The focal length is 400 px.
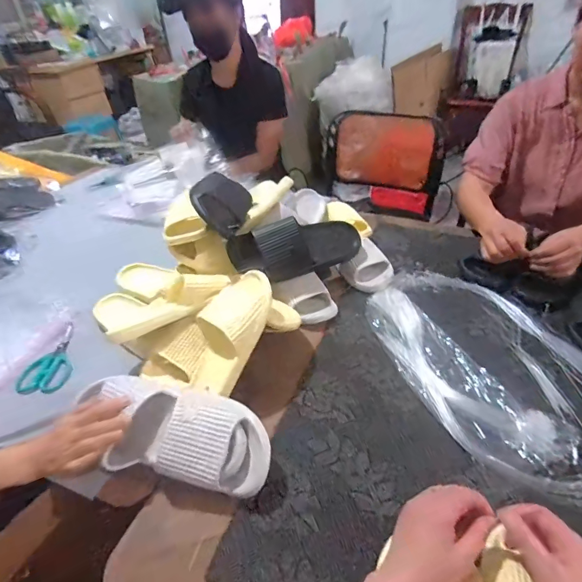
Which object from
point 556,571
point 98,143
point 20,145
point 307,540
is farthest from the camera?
point 98,143

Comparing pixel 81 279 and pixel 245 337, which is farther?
pixel 81 279

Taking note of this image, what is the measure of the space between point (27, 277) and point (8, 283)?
40 mm

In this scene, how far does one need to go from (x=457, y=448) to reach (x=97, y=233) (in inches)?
39.22

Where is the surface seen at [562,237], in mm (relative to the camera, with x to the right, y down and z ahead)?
(544, -108, 794)

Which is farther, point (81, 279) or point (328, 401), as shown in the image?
point (81, 279)

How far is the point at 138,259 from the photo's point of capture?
3.376ft

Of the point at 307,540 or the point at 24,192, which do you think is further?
the point at 24,192

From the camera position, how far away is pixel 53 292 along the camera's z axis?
0.89 meters

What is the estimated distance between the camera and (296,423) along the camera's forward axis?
1.979 ft

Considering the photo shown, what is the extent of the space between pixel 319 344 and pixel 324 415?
154 millimetres

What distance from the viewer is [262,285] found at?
63.6 cm

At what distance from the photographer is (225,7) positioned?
1183mm

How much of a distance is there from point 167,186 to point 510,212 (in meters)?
0.98

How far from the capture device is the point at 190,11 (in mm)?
1156

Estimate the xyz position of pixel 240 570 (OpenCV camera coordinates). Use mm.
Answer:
(-59, 327, 462)

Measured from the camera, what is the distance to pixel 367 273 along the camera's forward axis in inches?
33.34

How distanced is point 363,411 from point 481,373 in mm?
215

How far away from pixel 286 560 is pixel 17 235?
3.306 ft

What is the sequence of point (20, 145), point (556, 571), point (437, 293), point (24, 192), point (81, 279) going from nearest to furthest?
point (556, 571)
point (437, 293)
point (81, 279)
point (24, 192)
point (20, 145)

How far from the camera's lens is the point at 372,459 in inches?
22.17

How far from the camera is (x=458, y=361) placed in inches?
27.19

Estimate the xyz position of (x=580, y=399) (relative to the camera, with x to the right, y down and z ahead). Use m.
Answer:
(0.456, 0.170, 0.625)
